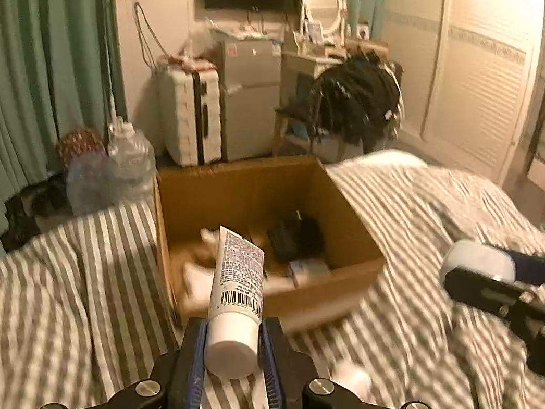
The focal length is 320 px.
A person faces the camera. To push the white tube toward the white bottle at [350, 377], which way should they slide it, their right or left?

left

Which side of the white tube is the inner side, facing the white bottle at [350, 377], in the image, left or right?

right

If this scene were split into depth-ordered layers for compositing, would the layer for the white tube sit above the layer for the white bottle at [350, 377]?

yes

